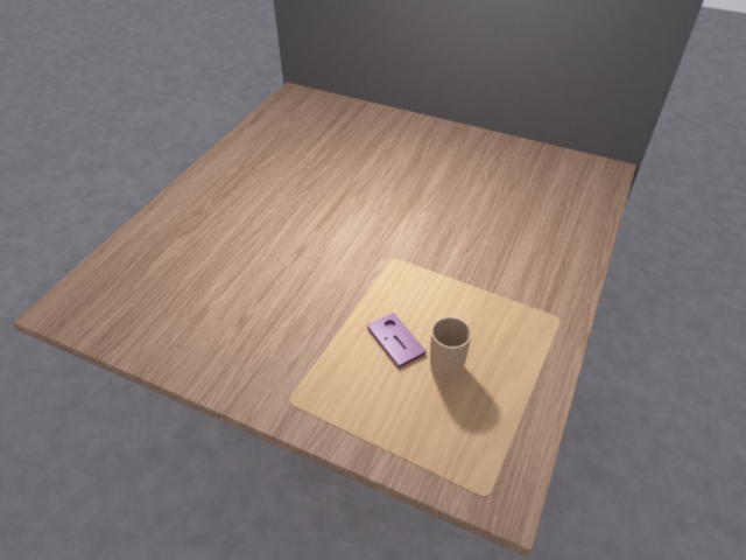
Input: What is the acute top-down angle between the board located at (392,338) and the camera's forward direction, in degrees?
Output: Around 31°.
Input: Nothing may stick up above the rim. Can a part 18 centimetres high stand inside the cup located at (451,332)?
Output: Nope.
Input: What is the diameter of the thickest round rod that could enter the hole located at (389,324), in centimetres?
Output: Around 2 centimetres.
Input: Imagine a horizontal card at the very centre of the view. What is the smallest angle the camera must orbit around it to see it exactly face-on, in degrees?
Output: Around 44°.
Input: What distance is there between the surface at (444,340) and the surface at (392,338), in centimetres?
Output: Around 11 centimetres.
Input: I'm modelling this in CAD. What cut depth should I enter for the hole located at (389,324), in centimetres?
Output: Around 1 centimetre.
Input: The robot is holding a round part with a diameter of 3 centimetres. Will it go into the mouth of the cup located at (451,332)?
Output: Yep.
